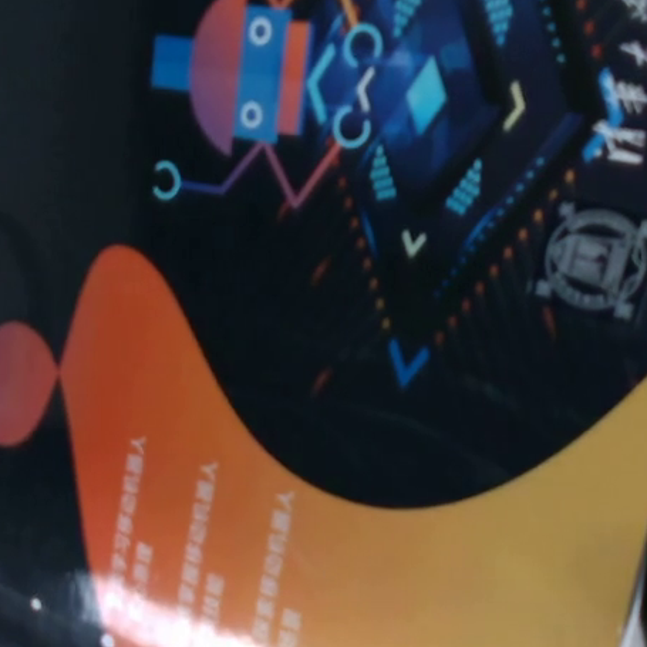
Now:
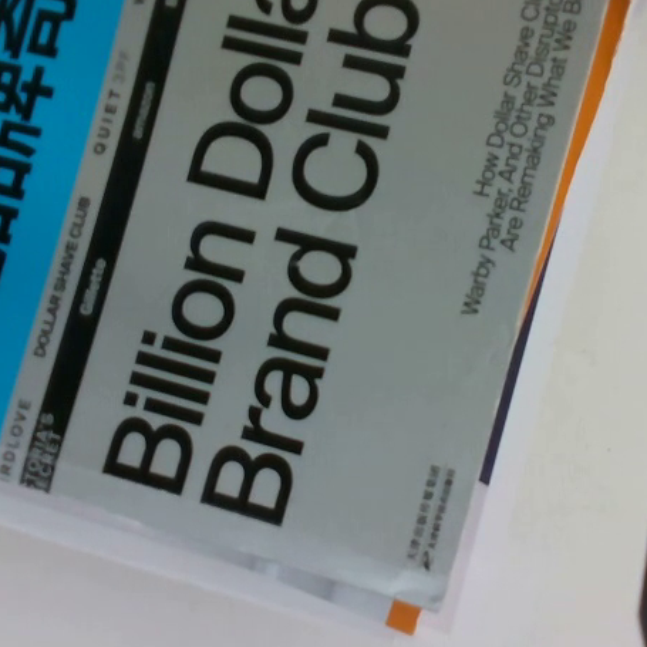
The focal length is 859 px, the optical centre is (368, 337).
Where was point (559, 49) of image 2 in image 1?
out of view
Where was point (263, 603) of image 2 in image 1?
out of view
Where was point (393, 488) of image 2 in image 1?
out of view
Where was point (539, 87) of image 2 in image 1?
out of view
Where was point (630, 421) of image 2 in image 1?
out of view
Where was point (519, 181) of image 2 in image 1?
out of view
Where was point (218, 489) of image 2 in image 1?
out of view
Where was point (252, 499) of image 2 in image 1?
out of view
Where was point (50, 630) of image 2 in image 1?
out of view
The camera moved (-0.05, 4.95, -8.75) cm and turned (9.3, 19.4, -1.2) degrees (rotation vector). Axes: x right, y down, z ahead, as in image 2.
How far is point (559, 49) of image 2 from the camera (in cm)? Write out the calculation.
Same point in image 1: out of view, so can't triangulate
Estimated depth ~ 21.8 cm
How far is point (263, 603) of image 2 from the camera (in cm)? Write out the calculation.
Same point in image 1: out of view, so can't triangulate
Estimated depth ~ 29.8 cm
